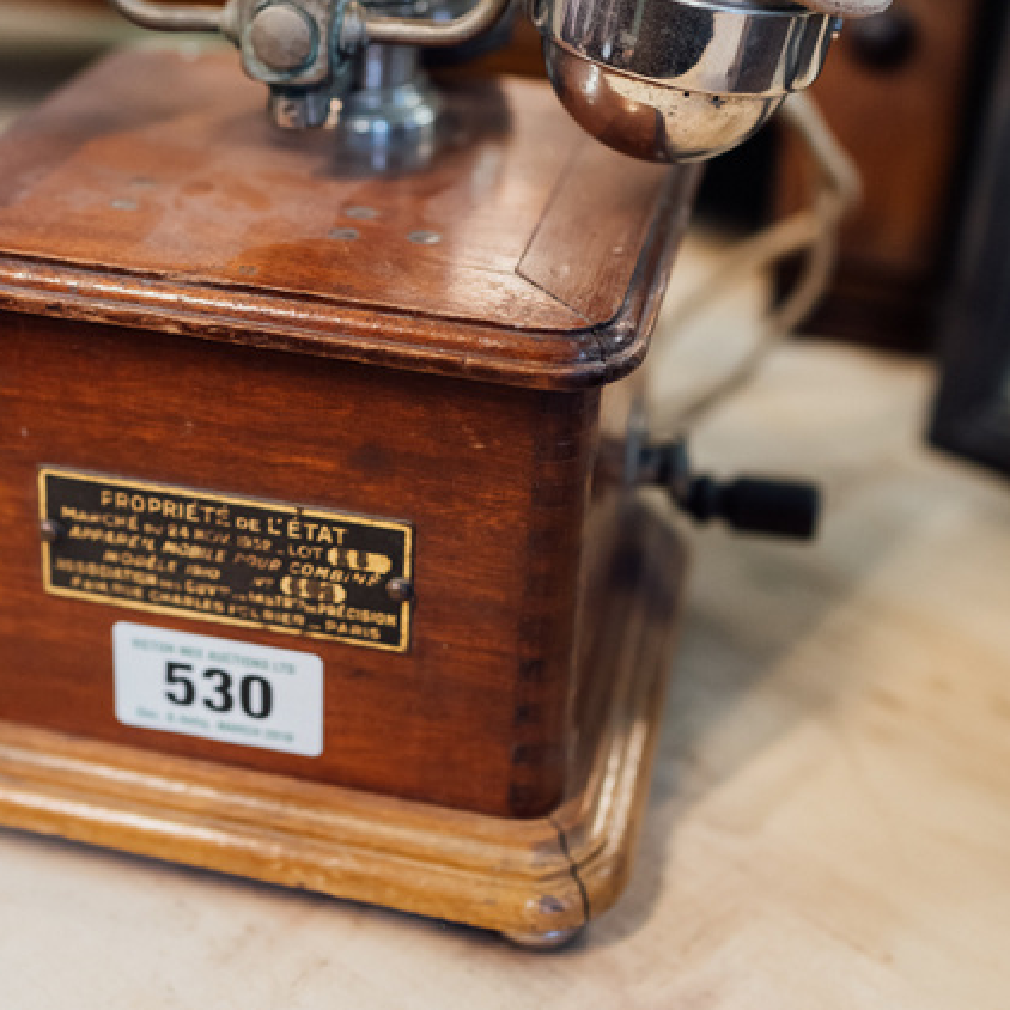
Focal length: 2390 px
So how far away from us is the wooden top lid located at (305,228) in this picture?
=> Looks like 51.4cm.
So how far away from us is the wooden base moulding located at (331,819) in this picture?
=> Looks like 52.5cm.
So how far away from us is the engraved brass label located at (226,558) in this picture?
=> Looks like 51.4cm.
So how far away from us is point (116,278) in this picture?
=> Looks like 49.3cm.
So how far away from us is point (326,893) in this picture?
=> Looks like 52.7cm.
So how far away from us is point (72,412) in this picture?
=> Looks like 51.6cm.
